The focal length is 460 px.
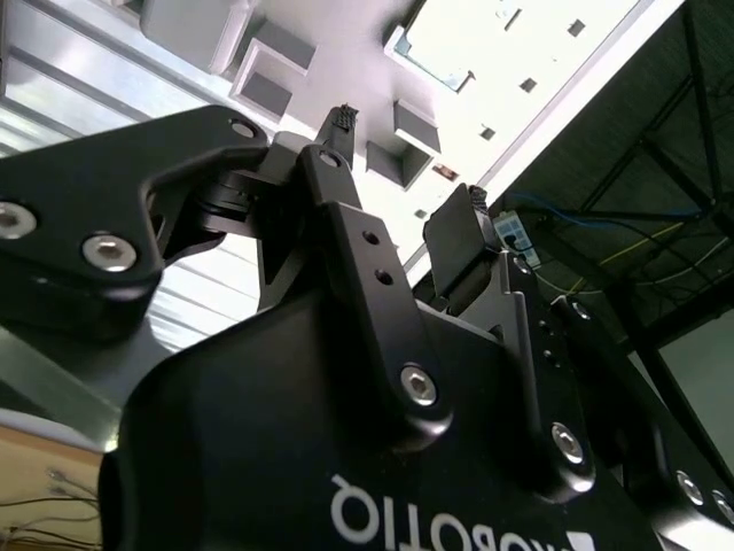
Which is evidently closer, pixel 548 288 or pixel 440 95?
pixel 440 95

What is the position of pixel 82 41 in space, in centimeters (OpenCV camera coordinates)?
(-17.6, -14.5, 28.0)

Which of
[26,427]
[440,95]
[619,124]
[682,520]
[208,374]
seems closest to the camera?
[208,374]

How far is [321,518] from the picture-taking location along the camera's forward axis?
0.184ft

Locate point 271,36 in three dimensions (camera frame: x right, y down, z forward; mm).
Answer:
(-54, -137, 260)

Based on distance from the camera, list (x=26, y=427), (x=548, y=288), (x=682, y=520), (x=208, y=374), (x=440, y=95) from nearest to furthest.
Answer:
(x=208, y=374), (x=682, y=520), (x=440, y=95), (x=26, y=427), (x=548, y=288)

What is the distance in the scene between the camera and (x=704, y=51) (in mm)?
1007

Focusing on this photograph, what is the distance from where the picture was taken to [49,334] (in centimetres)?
6.1

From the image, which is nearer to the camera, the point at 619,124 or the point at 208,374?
the point at 208,374

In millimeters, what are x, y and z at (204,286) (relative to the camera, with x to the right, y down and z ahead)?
(-149, 12, 425)

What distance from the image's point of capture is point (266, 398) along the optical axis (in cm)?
6.4

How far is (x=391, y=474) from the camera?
0.213 ft

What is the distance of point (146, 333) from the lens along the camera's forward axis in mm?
70

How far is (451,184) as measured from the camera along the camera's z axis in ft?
1.13

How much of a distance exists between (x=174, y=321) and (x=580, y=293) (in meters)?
1.36

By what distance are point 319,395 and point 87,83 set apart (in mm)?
320

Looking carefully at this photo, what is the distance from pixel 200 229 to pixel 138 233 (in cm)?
4.2

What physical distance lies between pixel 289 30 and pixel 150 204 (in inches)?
9.19

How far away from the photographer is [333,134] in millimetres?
138

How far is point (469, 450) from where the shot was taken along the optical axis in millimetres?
75

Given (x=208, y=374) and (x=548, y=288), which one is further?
(x=548, y=288)

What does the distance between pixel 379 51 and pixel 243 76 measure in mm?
84

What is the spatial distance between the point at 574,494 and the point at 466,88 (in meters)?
0.26
